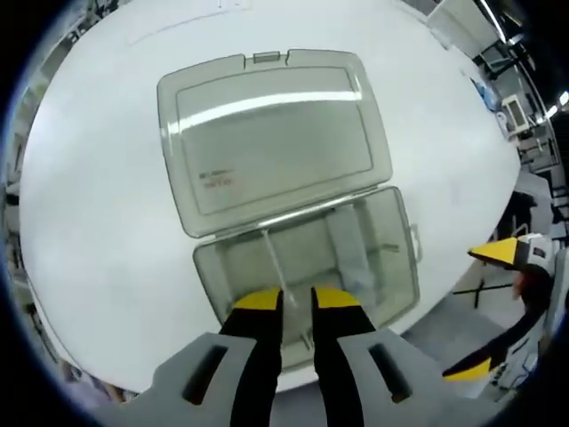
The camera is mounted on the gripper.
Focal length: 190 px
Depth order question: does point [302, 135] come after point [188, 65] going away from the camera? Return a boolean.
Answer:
False
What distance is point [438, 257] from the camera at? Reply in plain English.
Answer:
Depth: 20.2cm.
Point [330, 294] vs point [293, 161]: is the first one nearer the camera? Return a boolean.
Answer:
True
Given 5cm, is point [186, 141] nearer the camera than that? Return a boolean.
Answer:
False
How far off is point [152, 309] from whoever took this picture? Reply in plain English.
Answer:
I'd estimate 13.2cm.
